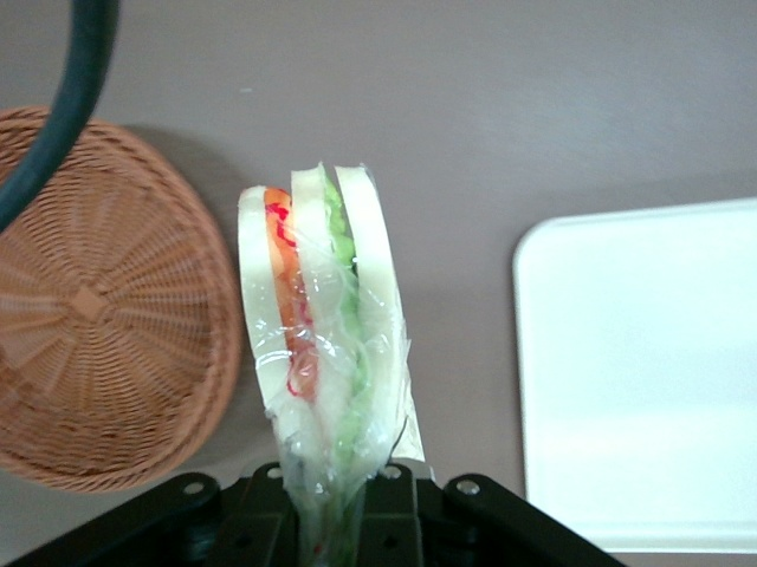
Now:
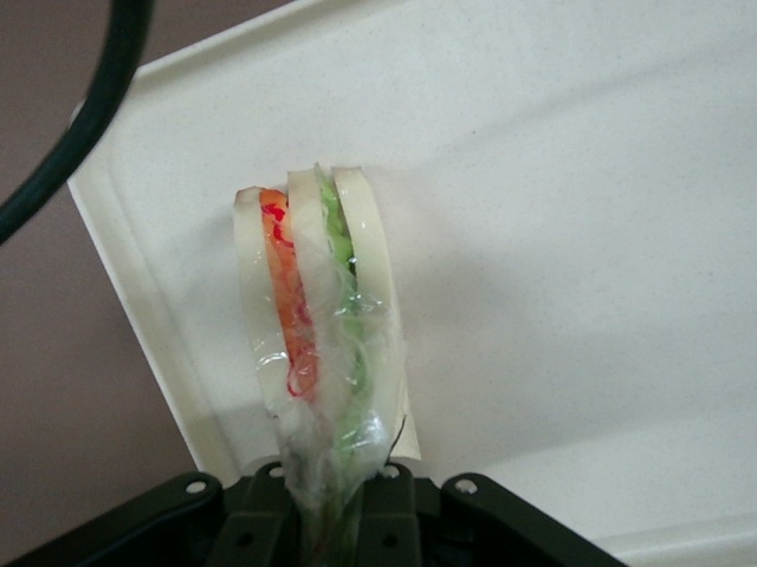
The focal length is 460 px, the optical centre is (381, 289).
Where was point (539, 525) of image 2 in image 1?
on the gripper
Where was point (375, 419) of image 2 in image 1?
moved
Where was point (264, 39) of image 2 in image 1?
[645, 212]
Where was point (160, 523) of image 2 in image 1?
on the gripper
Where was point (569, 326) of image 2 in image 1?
out of view
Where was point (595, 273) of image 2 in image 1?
out of view
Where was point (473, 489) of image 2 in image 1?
on the gripper
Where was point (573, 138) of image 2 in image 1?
out of view
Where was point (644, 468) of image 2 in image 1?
out of view
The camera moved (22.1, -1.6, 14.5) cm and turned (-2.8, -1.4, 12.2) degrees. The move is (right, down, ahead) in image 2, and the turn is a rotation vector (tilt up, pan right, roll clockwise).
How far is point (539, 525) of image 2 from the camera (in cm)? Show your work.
In image 1: it moves with the camera, so can't triangulate
Estimated depth ≈ 9.6 cm
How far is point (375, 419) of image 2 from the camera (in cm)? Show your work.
In image 1: it moved, so can't triangulate
Estimated depth ≈ 12.3 cm
